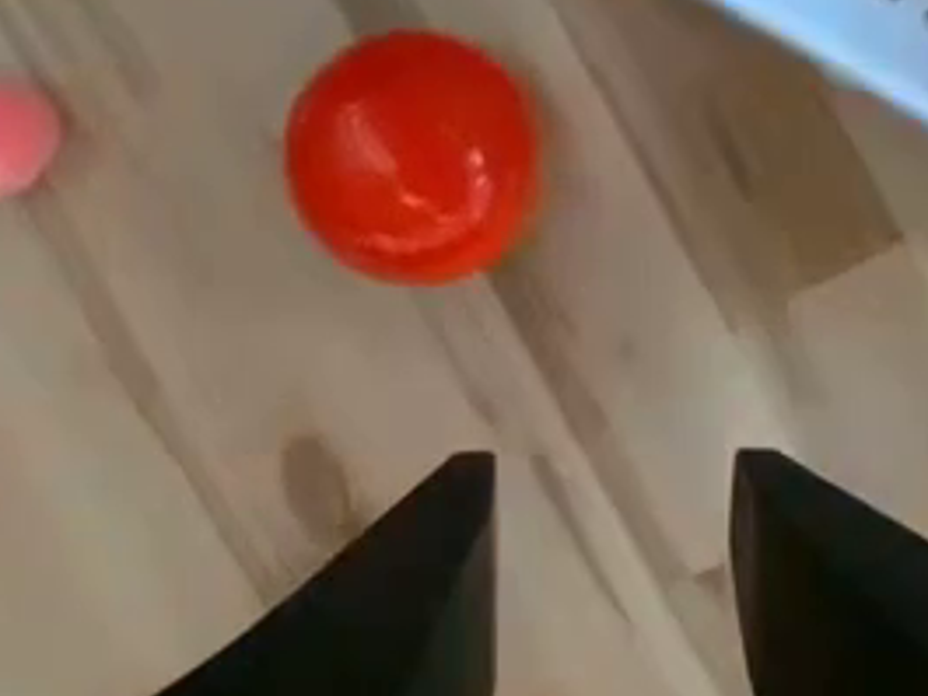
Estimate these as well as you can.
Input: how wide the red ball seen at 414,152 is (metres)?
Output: About 0.052 m.
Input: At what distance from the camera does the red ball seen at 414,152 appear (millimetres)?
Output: About 225 mm.
